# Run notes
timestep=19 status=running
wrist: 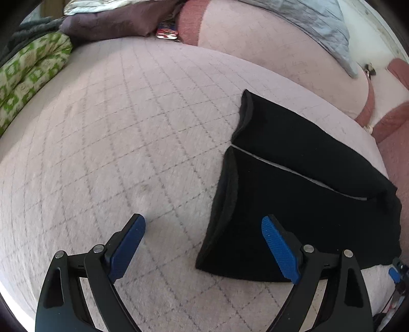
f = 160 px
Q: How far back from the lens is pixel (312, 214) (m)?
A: 0.134
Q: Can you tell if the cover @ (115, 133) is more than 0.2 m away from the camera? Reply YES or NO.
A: NO
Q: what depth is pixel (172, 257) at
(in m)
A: 0.103
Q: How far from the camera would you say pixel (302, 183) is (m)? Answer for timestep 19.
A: 0.151
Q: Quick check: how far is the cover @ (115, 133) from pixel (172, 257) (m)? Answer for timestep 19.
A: 0.136
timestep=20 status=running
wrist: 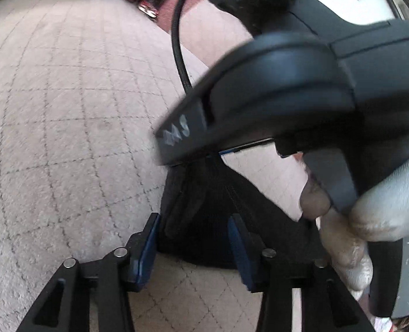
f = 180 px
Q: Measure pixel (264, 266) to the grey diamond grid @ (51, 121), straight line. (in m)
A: 0.156
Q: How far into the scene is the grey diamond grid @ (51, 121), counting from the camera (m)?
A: 0.089
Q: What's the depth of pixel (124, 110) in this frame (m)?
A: 0.149
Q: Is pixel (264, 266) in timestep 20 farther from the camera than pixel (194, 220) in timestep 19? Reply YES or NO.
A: NO
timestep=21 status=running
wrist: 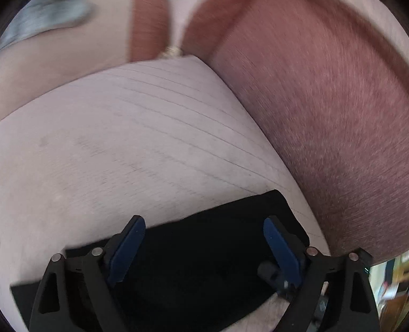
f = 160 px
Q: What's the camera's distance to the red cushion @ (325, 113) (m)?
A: 0.236
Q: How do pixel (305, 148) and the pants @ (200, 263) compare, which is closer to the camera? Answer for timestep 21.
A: pants @ (200, 263)
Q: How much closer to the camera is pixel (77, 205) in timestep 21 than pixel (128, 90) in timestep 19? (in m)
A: 0.036
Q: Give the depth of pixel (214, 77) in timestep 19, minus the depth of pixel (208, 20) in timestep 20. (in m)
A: -0.154
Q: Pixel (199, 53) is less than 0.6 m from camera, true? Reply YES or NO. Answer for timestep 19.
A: YES
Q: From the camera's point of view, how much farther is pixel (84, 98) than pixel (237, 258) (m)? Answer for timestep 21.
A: 0.055
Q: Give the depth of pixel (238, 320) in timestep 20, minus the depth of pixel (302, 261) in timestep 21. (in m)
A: 0.057
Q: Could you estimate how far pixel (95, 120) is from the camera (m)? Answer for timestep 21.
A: 0.206
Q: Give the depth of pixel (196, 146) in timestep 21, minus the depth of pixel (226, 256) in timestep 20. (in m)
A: 0.102
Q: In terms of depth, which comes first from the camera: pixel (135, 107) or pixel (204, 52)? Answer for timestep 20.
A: pixel (135, 107)
